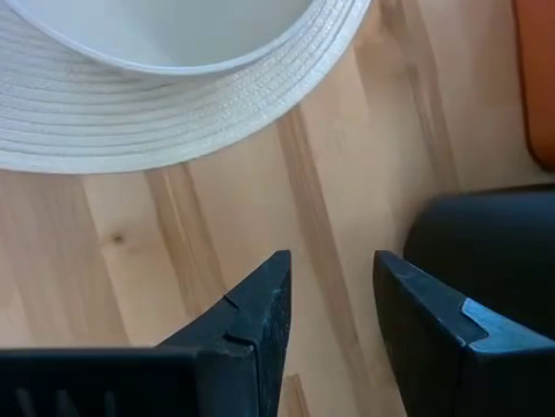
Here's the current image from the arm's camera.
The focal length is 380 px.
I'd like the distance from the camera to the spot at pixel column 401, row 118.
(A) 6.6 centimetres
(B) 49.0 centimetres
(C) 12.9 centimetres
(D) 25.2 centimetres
D
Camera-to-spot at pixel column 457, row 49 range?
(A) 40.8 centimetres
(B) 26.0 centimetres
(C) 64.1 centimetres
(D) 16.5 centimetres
B
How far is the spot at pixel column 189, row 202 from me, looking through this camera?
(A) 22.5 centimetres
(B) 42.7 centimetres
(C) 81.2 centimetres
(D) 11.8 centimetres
A
